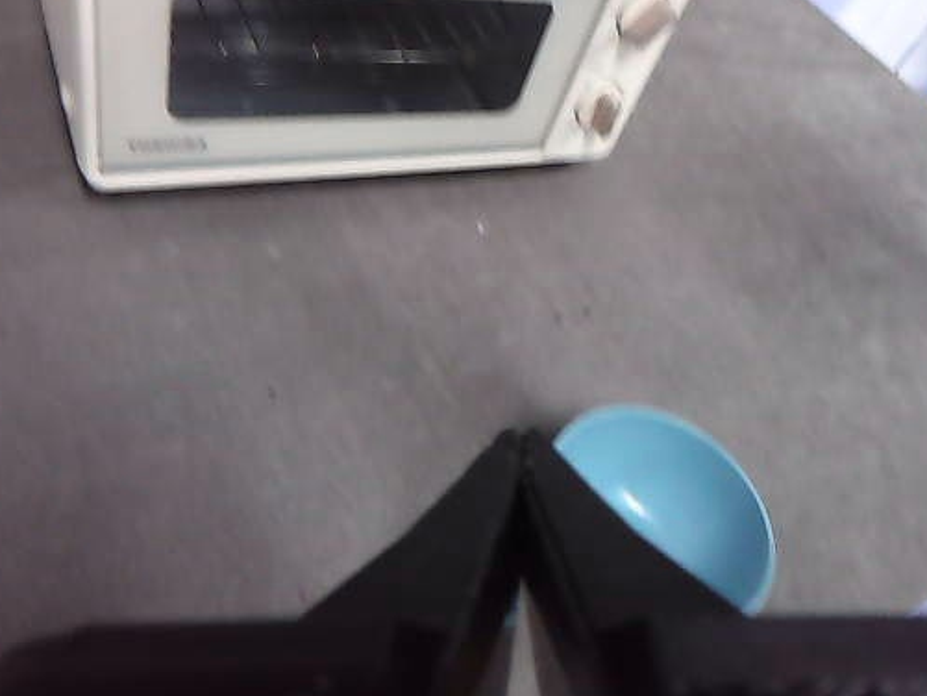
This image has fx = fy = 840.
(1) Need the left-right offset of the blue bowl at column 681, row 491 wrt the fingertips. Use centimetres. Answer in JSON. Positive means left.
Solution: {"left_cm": -9}
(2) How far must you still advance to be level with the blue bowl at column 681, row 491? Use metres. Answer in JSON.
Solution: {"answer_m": 0.29}
